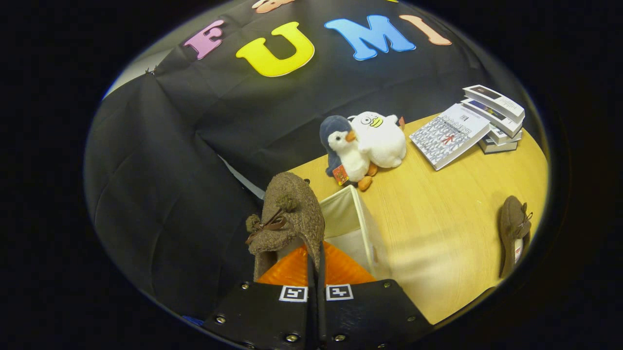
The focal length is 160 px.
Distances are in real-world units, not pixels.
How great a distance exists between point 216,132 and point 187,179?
1.066ft

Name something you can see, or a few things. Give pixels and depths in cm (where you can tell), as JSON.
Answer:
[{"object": "white storage box", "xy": [357, 221]}, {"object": "white bird", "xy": [382, 138], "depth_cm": 38.0}, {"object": "black cloth wall", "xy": [194, 146], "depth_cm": 64.6}, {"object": "penguin", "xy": [343, 153], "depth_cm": 40.9}, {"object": "wooden table", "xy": [438, 223], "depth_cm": 26.0}, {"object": "brown woolly shoe", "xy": [289, 216], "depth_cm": 13.9}]

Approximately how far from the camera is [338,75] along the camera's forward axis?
1.703 feet

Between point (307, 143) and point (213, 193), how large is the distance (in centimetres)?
55.1

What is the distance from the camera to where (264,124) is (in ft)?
2.277

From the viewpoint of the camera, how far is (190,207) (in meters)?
0.549

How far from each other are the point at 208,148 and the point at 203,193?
295mm

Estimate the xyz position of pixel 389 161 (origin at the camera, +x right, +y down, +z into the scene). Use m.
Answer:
(0.209, -0.064, 0.414)

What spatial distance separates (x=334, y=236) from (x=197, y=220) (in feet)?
2.013

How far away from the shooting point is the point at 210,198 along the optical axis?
64.9 cm

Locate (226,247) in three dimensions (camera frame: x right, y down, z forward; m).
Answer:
(-0.428, 0.365, 0.622)

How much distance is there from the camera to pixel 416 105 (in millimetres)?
554

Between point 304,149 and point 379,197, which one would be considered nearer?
point 379,197

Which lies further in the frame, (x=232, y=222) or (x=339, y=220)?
(x=232, y=222)

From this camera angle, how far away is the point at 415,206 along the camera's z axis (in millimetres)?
326

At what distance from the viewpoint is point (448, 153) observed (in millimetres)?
300

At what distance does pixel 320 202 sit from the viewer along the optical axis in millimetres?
267

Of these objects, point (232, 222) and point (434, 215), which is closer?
point (434, 215)
